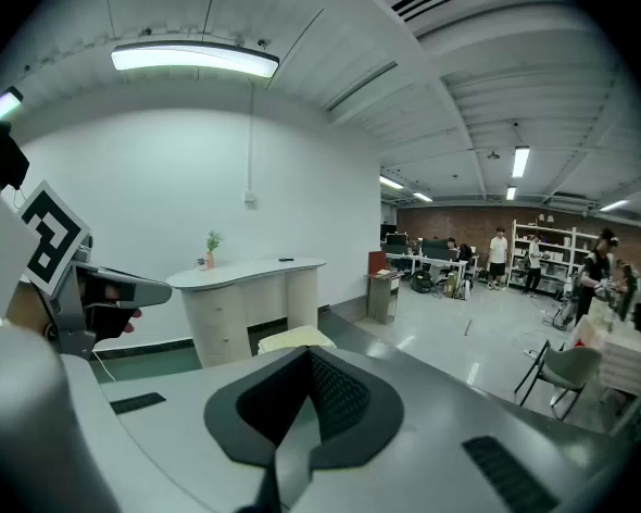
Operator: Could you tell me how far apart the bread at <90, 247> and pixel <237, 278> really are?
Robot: I can't tell, because I don't see any bread.
Operator: what's the gap in depth from the table at <243, 273> to pixel <398, 342>
Robot: 0.67 m
Operator: Could you estimate how far pixel <253, 292> is from the camera?
Robot: 1.47 m
